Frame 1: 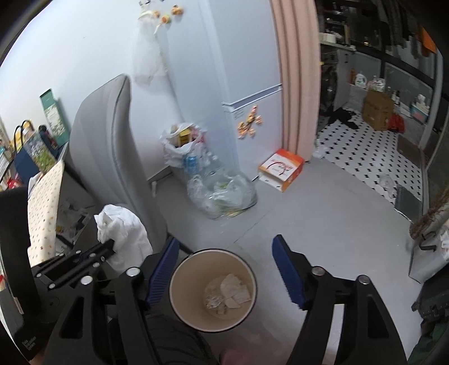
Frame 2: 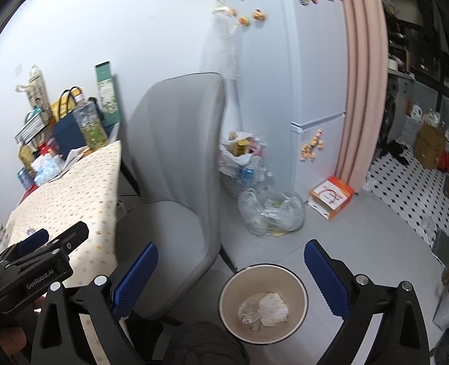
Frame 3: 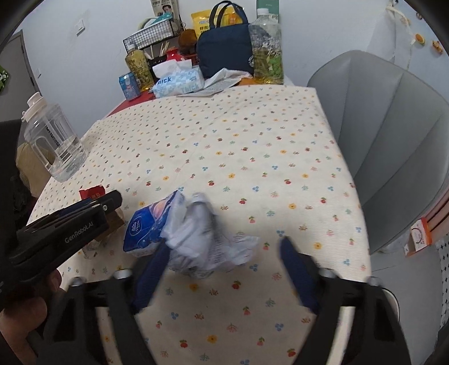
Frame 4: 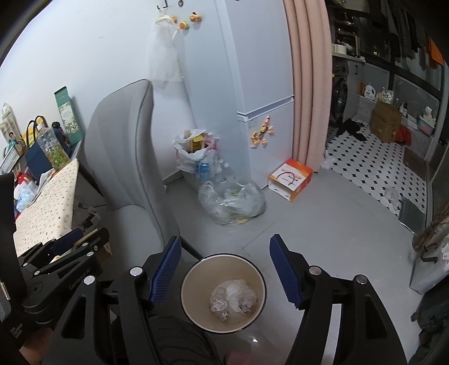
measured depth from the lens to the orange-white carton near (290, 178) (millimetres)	1077
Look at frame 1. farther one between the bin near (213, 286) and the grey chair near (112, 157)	bin
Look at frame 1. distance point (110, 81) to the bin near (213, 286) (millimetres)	807
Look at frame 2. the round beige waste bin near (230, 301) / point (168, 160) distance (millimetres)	523
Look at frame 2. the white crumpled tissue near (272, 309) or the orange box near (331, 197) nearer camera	white crumpled tissue
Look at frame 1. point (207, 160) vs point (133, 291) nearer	point (133, 291)
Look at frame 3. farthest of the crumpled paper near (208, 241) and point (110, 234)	point (110, 234)
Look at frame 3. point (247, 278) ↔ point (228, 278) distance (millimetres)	16
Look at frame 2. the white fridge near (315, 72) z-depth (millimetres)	642
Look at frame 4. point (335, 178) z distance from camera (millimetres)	1142
